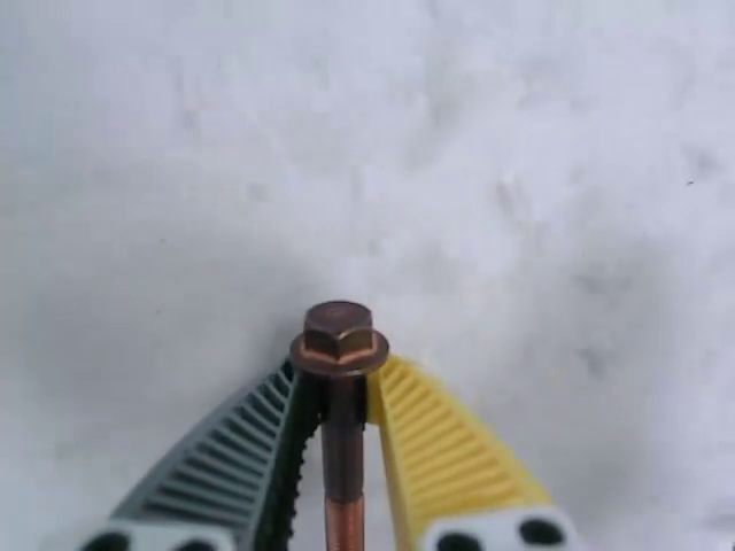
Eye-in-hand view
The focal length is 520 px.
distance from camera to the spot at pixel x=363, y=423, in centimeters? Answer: Approx. 11.5 cm
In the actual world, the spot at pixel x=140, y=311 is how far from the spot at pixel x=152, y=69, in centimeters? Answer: Approx. 5.9 cm
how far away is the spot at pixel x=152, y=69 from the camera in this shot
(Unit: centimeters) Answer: Approx. 11.6 cm
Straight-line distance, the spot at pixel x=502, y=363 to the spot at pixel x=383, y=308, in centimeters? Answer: Approx. 3.6 cm
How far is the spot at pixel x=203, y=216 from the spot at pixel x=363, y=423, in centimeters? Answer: Approx. 6.3 cm
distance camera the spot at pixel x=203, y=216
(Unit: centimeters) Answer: Approx. 12.7 cm
